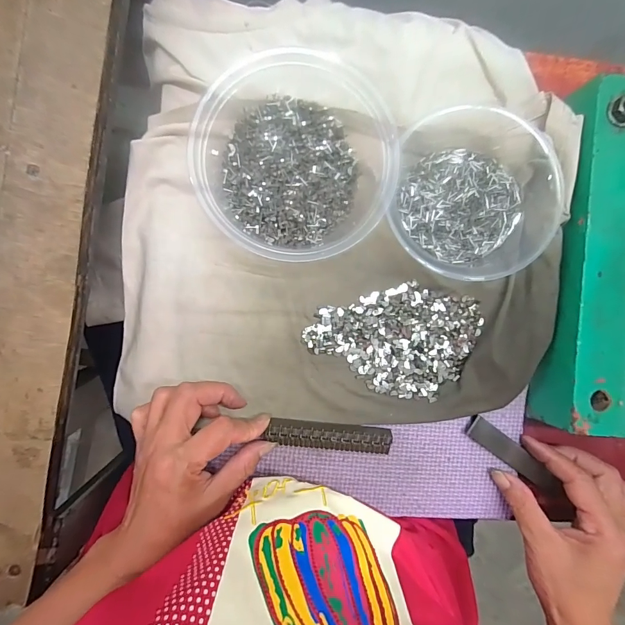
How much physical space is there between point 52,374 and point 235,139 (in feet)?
0.68

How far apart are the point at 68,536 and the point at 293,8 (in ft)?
1.48

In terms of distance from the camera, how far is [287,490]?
252 millimetres

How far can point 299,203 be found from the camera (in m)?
0.27

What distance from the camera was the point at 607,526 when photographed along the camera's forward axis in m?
0.26

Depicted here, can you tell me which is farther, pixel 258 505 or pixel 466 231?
pixel 466 231

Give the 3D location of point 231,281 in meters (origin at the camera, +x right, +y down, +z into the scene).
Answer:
(-0.062, -0.024, 0.284)

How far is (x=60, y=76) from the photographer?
248 mm

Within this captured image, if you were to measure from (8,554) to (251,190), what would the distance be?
300 mm

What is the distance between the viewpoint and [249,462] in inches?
10.58

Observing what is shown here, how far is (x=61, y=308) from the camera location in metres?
0.25

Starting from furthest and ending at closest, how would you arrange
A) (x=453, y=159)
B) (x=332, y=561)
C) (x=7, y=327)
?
(x=453, y=159), (x=7, y=327), (x=332, y=561)

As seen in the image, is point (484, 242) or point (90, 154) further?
point (484, 242)

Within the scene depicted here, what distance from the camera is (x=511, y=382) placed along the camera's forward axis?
0.28 m

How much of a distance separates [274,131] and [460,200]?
0.486 ft

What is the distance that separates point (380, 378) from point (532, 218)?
6.62 inches

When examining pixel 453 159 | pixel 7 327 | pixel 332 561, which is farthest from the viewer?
pixel 453 159

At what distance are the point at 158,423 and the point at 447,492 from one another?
0.23 meters

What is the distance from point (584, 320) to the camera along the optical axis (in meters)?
0.26

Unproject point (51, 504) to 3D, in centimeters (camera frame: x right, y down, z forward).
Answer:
(-18.4, 13.5, 26.0)

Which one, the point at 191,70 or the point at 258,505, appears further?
the point at 191,70

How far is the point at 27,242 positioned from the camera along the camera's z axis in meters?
0.25

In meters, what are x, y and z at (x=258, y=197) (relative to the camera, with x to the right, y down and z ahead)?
(-0.039, -0.083, 0.265)
